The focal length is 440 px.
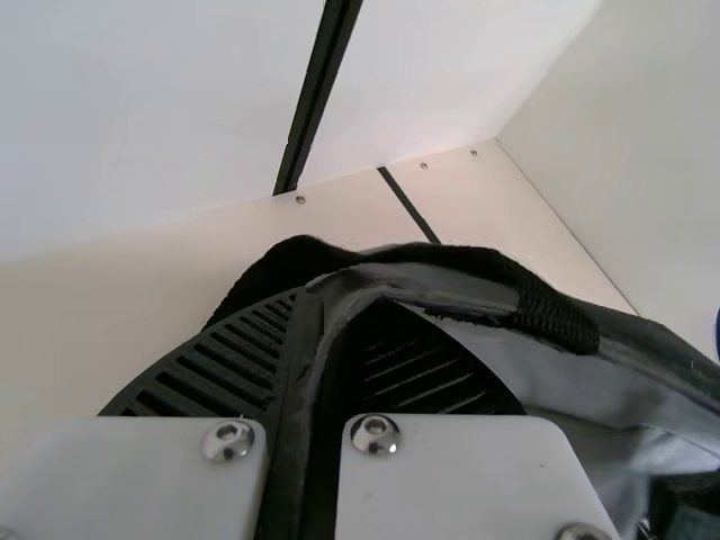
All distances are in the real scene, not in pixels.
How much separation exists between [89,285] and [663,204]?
2.646 ft

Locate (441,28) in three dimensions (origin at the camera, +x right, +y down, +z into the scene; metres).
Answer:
(0.098, -0.281, 0.522)

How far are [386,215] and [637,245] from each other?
1.421 feet

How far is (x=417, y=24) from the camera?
0.493m

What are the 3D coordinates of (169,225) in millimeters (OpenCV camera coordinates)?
(-238, -47, 547)

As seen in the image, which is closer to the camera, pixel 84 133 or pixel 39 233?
pixel 84 133

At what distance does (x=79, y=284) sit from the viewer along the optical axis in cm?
47.5

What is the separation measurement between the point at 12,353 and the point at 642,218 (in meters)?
0.867

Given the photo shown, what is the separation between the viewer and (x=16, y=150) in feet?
1.186

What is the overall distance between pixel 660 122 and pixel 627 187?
4.34 inches

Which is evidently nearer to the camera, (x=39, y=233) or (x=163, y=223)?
(x=39, y=233)

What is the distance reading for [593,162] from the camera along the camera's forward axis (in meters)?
0.751

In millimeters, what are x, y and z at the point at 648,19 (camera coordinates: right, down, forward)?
(416, -350, 626)

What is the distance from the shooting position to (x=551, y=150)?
80.7 cm

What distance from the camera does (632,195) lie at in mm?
714

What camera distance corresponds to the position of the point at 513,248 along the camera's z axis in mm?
749

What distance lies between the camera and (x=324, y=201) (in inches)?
25.82

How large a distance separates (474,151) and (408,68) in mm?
340

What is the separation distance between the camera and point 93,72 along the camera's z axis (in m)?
0.341

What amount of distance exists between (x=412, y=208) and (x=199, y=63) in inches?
16.03

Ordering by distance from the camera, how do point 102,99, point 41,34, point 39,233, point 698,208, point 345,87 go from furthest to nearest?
1. point 698,208
2. point 345,87
3. point 39,233
4. point 102,99
5. point 41,34

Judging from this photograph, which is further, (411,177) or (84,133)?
(411,177)

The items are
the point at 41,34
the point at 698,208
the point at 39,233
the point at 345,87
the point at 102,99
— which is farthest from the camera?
the point at 698,208
